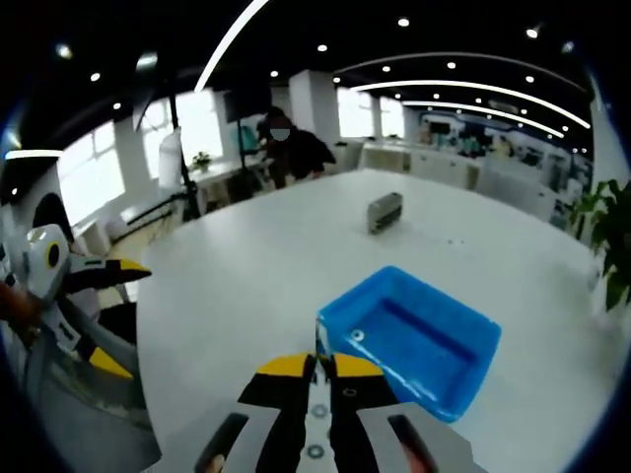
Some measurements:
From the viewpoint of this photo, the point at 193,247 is 47.0 centimeters away.
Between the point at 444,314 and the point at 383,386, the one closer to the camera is the point at 383,386.
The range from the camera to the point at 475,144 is 347.5 centimeters.
